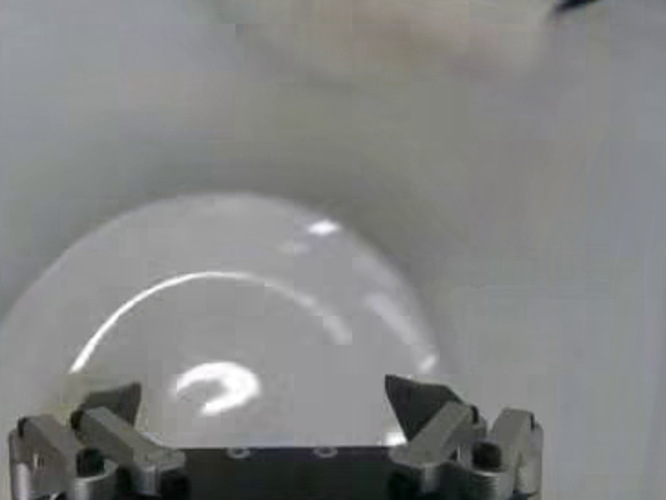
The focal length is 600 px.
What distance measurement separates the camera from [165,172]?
0.389 meters

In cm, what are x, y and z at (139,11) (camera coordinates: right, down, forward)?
(-12.8, -15.8, 38.3)

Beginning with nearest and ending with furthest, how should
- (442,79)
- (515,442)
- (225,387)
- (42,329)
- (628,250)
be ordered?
1. (515,442)
2. (42,329)
3. (225,387)
4. (442,79)
5. (628,250)

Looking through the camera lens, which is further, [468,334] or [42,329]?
[468,334]

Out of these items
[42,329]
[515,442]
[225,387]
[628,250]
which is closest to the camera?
[515,442]

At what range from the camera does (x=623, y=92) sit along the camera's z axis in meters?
0.520

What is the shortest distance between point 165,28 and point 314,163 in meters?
0.136

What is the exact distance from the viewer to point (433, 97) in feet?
1.511

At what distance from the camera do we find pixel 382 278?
16.75 inches

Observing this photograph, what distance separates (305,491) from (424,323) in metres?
0.301

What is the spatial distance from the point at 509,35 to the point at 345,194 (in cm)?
19.9

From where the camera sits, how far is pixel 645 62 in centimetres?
52.8

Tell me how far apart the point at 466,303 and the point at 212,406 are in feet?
0.666

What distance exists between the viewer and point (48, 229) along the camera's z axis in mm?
361

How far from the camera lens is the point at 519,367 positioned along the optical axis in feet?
1.592

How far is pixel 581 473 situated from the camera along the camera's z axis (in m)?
0.505

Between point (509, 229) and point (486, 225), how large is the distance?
2.0cm

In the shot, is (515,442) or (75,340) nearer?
(515,442)

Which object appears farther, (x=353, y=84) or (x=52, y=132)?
(x=353, y=84)

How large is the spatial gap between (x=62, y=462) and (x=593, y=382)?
0.459 metres

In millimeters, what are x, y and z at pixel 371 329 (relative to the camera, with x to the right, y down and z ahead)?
(25, 56, 431)

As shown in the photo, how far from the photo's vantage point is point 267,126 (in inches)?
16.32

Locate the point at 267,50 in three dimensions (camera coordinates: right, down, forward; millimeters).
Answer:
(-46, -138, 415)
